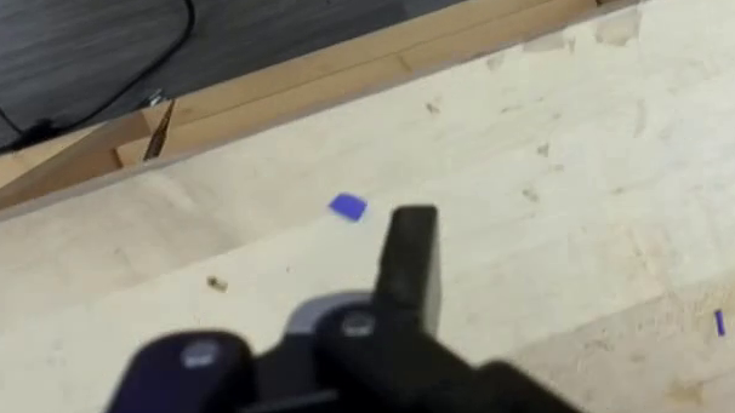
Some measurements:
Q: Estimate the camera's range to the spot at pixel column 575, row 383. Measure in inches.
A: 16.5 inches
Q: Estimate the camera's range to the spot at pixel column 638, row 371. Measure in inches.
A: 16.5 inches
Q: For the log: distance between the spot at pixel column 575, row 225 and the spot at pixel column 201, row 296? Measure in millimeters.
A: 168 millimeters
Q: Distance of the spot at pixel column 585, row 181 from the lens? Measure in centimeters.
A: 39.5 centimeters
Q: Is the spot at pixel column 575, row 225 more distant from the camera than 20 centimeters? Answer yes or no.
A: Yes
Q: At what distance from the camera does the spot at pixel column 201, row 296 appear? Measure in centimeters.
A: 40.6 centimeters
